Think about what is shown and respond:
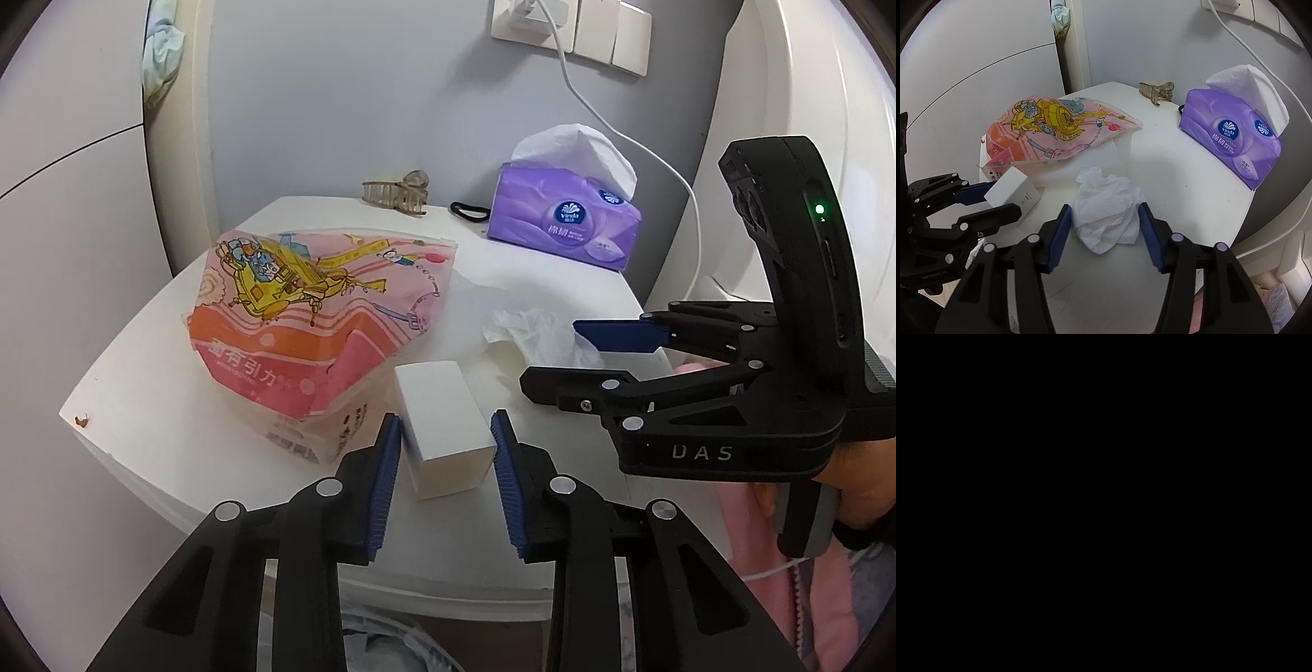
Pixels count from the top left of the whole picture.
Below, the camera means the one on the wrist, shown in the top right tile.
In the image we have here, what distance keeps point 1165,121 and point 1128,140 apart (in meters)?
0.074

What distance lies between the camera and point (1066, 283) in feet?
0.298

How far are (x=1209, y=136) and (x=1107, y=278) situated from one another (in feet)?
0.574

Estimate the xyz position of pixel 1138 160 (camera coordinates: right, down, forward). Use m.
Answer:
(0.035, -0.012, 0.162)

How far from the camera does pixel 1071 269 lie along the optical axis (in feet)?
0.322

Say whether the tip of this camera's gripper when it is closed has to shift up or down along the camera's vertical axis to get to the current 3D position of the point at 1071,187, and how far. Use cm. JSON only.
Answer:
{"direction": "up", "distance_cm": 2.2}

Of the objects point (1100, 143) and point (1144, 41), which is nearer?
point (1100, 143)

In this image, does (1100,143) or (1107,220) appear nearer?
(1107,220)

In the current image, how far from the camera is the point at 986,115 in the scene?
1.061 ft

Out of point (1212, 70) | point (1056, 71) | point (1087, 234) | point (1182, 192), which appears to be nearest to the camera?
point (1087, 234)

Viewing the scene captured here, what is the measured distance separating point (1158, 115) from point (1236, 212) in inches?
6.87

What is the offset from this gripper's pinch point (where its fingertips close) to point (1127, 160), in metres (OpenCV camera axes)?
(0.023, -0.048, 0.034)

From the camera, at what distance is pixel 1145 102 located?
25.6 cm

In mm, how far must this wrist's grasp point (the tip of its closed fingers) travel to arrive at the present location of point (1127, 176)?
44

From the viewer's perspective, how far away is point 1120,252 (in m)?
0.105

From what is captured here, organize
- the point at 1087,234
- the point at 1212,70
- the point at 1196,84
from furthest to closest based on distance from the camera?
the point at 1196,84
the point at 1212,70
the point at 1087,234

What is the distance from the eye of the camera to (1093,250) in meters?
0.103

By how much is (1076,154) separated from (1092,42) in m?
0.367

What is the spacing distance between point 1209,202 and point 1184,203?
2.7cm

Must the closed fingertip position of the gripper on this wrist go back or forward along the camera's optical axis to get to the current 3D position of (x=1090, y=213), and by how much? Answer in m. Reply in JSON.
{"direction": "back", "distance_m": 0.022}

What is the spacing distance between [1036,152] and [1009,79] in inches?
13.40

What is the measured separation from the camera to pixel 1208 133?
15.0cm

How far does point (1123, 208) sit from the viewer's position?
0.109 meters

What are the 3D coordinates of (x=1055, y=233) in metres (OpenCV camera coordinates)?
(-0.028, 0.034, 0.081)

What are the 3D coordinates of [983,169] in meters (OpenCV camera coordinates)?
(-0.120, -0.003, 0.125)

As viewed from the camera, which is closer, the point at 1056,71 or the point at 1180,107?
the point at 1180,107

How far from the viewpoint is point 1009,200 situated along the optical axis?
108mm
